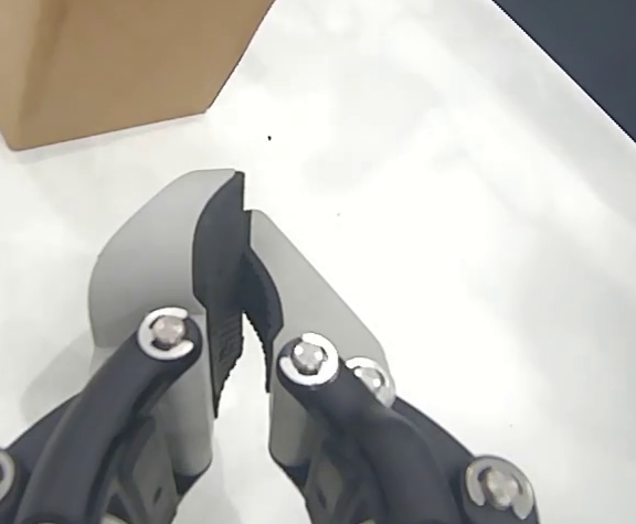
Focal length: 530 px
depth at the spot at (508, 265): 284 mm
depth order the spot at (81, 243) vs the spot at (416, 238) - farther: the spot at (416, 238)
depth order the spot at (263, 73) vs the spot at (258, 500) - farther: the spot at (263, 73)
nearest to cam (the spot at (525, 324)|the spot at (550, 136)): the spot at (525, 324)
estimated 3D distance, the spot at (508, 265) to the spot at (81, 243): 211 mm
